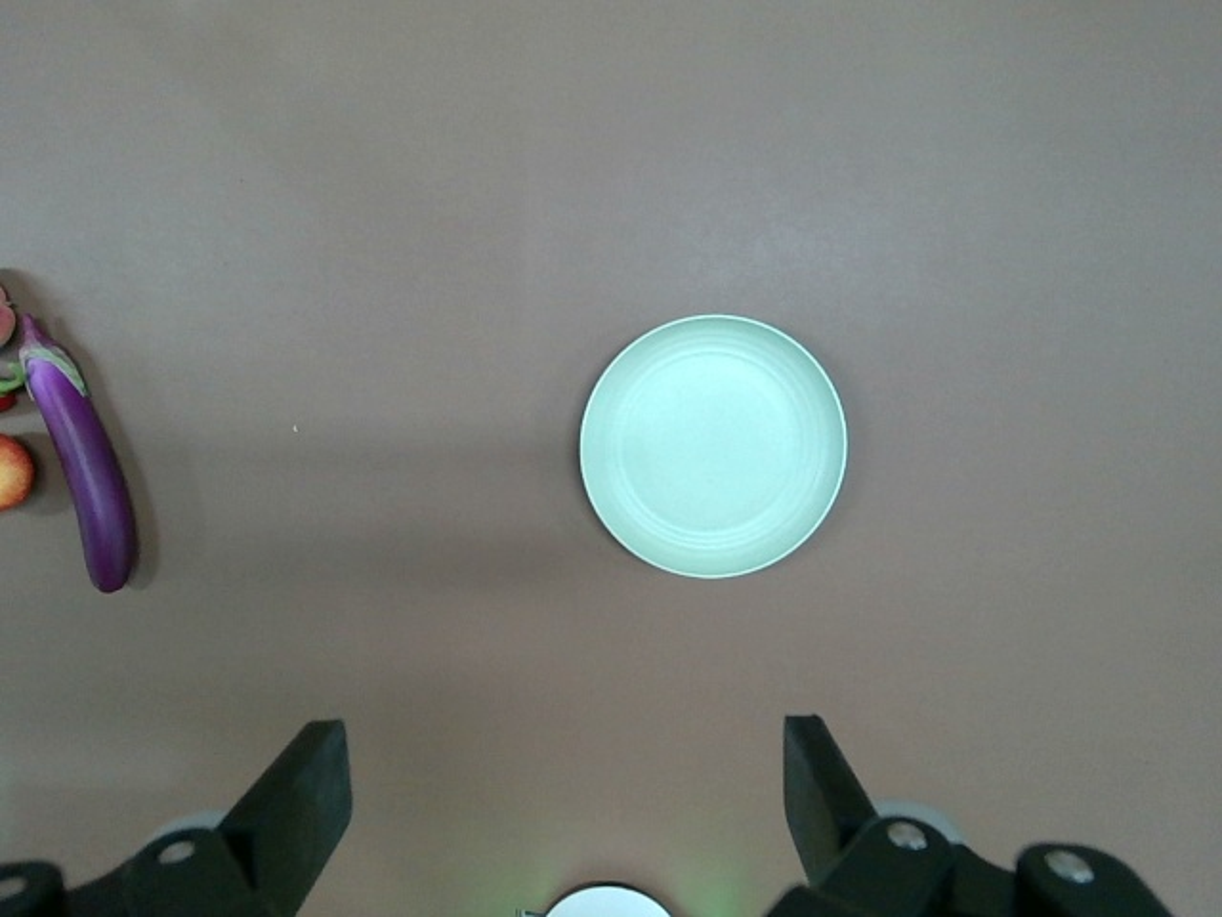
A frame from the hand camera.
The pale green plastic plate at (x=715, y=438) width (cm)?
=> I'd say 22.3cm.
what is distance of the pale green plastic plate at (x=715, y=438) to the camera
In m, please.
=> The depth is 0.634m.
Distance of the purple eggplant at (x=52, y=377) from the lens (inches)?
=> Its depth is about 24.6in.
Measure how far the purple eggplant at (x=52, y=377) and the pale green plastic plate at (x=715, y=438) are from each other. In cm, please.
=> It's about 56.8cm.
